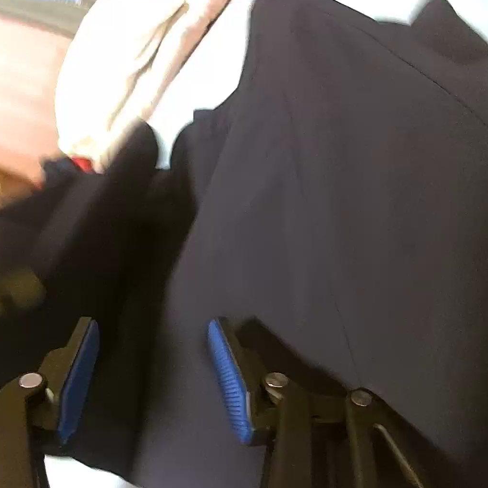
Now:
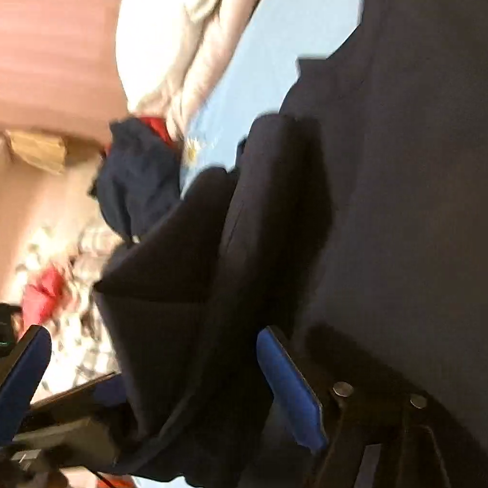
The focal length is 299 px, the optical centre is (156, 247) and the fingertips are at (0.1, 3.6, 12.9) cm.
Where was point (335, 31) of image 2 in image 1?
[225, 86]
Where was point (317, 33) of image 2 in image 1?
[214, 89]
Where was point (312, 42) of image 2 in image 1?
[209, 97]
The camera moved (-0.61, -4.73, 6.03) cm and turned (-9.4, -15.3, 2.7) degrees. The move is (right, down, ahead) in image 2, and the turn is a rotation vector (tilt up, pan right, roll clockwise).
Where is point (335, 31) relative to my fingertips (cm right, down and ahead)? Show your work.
Match in image 1: (225, 86)
Lens distortion: too large to triangulate
Estimated depth: about 15.4 cm
Right of the camera: about 13.9 cm
Down from the camera: about -16.9 cm
From the fingertips = (right, down, depth) - fingertips = (13.9, -16.9, 15.4) - (0.1, 3.6, 12.9) = (13.8, -20.5, 2.5) cm
Between the fingers? no
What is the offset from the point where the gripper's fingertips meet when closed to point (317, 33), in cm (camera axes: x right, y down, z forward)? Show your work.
Match in image 1: (214, 89)
Lens distortion: too large to triangulate
Estimated depth: about 18.1 cm
Right of the camera: about 14.0 cm
Down from the camera: about -18.7 cm
From the fingertips = (right, down, depth) - fingertips = (14.0, -18.7, 18.1) - (0.1, 3.6, 12.9) = (13.9, -22.3, 5.2) cm
Between the fingers? no
